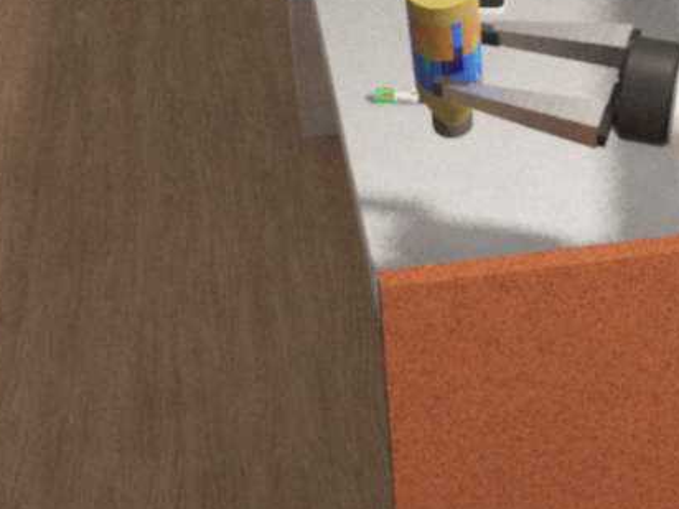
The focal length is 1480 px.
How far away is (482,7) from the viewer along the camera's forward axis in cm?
154.9

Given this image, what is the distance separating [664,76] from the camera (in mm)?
944

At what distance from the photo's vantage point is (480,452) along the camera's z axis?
105.9 cm

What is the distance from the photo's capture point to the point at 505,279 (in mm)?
977

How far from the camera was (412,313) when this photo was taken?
984 mm

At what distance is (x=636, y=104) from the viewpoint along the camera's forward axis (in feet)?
3.121

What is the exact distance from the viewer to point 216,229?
2897 millimetres

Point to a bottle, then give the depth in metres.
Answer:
[444,37], 0.978 metres

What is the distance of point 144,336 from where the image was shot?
2626mm
